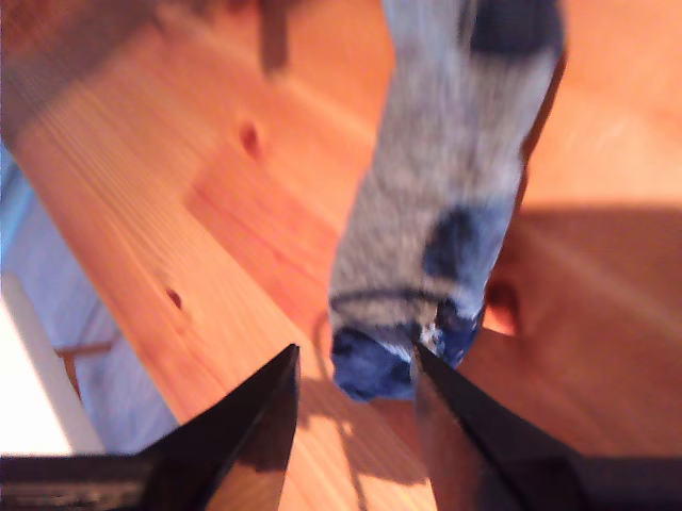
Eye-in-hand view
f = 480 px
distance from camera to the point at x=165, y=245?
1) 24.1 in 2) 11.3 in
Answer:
2
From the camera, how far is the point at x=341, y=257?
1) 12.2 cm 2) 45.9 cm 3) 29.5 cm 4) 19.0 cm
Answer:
4
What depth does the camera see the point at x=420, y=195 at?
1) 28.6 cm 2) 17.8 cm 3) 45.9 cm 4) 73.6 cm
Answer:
2
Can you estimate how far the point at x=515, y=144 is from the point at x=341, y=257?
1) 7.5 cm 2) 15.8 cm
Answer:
1
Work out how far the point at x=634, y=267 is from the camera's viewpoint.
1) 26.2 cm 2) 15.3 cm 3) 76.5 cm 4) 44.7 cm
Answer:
2
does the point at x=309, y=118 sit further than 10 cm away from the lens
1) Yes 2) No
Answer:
1
